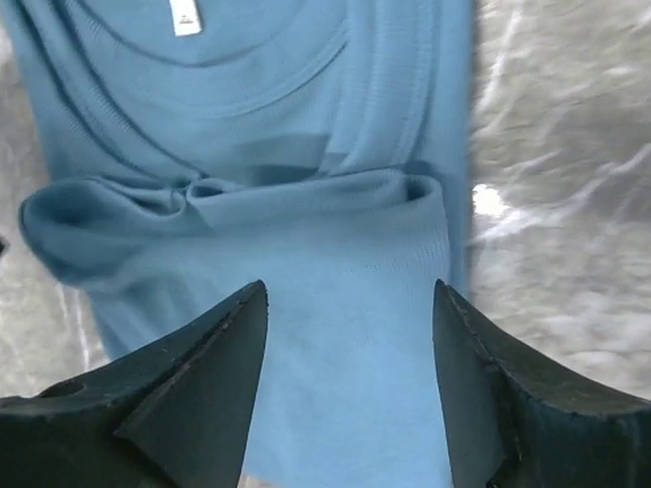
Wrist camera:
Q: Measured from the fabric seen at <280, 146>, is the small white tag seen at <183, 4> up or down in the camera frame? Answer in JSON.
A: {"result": "up"}
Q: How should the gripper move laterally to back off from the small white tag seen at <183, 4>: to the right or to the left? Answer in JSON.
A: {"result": "right"}
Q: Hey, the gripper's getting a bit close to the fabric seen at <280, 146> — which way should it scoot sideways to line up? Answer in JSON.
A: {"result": "left"}
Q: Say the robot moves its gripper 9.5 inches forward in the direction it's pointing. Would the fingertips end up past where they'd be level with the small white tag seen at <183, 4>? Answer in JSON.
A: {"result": true}
